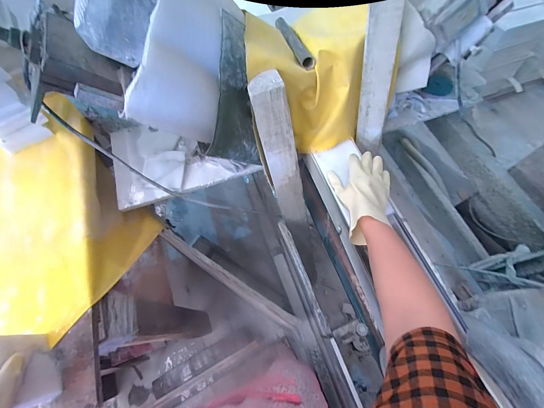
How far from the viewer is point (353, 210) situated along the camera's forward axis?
17.80 inches

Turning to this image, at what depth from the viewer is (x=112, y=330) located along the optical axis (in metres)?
0.493

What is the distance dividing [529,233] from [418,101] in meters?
0.596

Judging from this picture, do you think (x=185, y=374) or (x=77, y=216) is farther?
(x=185, y=374)

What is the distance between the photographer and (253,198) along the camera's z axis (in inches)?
49.43

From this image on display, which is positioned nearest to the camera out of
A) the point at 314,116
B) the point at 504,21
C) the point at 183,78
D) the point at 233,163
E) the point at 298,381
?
the point at 183,78

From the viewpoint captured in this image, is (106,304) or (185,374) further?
(185,374)

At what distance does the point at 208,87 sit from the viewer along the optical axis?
0.457 metres

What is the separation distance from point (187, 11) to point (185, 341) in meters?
1.203

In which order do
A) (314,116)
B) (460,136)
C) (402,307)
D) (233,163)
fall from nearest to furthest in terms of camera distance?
(402,307)
(314,116)
(233,163)
(460,136)

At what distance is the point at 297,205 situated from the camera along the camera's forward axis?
71.3cm

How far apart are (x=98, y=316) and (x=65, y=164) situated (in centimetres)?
36.6

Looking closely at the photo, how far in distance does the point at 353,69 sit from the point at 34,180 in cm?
74.3

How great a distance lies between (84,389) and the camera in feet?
1.362

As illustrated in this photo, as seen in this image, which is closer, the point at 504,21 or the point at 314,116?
the point at 314,116

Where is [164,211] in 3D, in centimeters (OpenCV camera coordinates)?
(-56.9, 4.1, 139.9)

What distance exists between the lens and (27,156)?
2.069 feet

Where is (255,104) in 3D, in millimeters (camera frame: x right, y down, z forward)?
(-29, -178, 473)

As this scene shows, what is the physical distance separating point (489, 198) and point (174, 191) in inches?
42.49

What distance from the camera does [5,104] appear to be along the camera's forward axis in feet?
1.864

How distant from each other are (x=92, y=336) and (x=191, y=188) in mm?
353

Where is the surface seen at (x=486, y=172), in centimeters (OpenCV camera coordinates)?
(76.0, -11.2, 93.8)

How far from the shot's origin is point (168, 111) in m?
0.441
